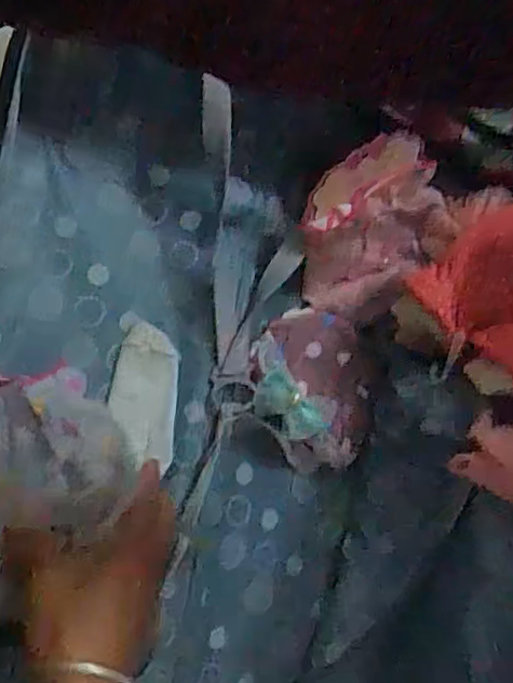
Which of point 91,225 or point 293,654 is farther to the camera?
point 293,654

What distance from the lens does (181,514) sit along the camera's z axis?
1.550ft

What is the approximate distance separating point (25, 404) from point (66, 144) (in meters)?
0.193

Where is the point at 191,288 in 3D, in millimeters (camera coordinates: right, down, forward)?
(-54, -44, 515)

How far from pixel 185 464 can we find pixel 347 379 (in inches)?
6.20

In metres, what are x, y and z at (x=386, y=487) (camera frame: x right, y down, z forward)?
(0.112, 0.126, 0.548)

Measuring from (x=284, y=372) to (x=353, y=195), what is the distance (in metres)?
0.157

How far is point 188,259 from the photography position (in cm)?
51.4

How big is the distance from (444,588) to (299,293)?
27.8 centimetres

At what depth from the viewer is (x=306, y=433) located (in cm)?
52.9

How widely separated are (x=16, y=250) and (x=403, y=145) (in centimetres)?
30.9

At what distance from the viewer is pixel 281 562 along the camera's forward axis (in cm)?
54.9

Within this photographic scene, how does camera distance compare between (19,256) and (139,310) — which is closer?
(19,256)

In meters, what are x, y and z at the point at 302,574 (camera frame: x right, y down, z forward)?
(0.040, 0.200, 0.550)

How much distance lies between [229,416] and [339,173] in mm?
211

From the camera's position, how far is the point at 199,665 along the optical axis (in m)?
0.487

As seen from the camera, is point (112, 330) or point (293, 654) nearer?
point (112, 330)

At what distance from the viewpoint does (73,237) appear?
0.472m

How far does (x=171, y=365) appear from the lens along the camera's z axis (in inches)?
19.28

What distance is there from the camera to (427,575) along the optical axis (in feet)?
1.772

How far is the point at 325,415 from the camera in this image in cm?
53.2
